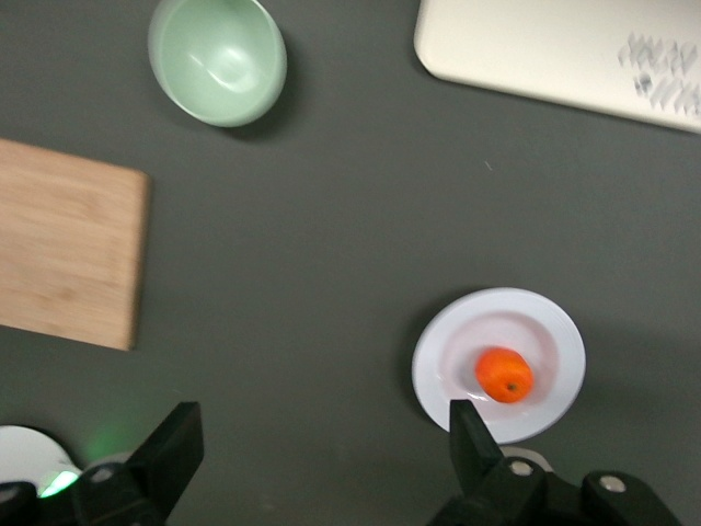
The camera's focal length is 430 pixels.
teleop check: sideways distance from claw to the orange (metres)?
0.196 m right
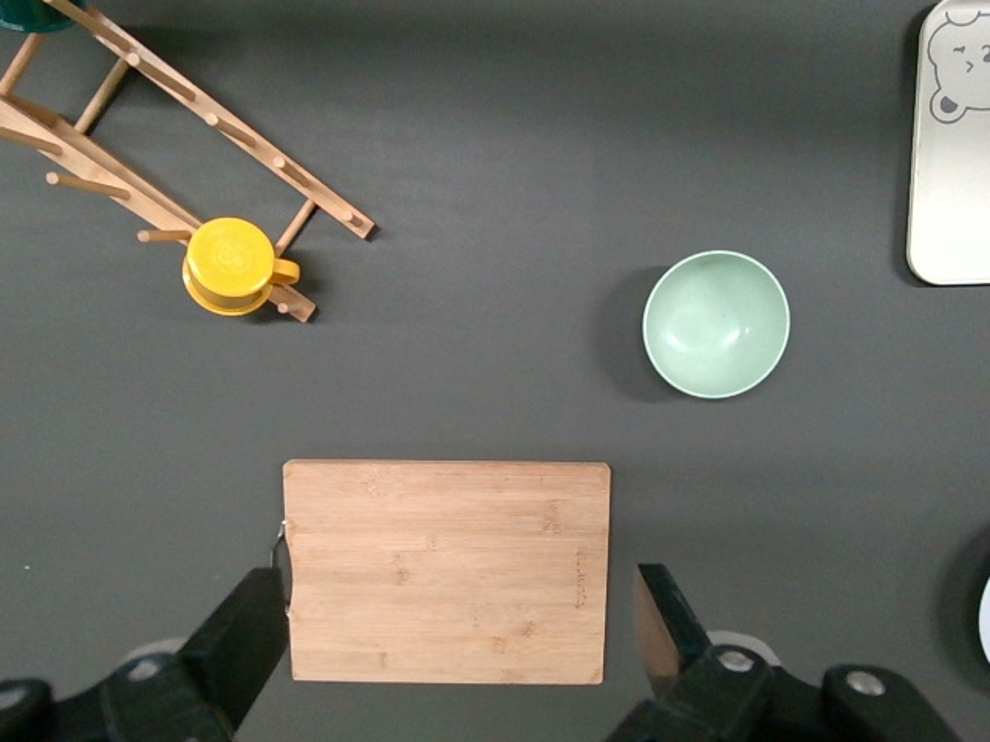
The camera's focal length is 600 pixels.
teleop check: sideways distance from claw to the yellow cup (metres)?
0.210 m left
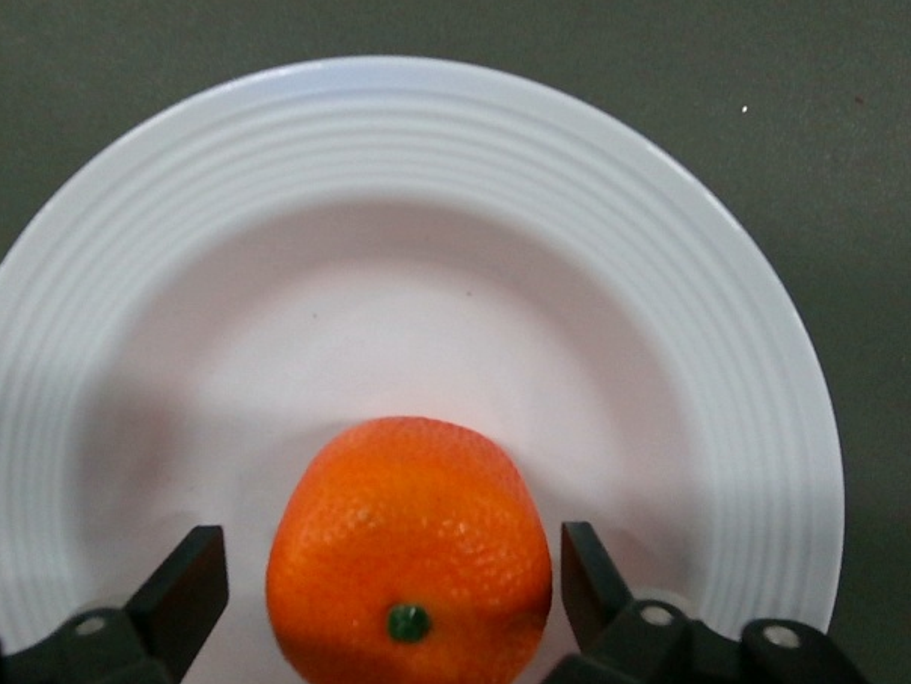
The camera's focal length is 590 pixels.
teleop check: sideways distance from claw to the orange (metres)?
0.006 m right
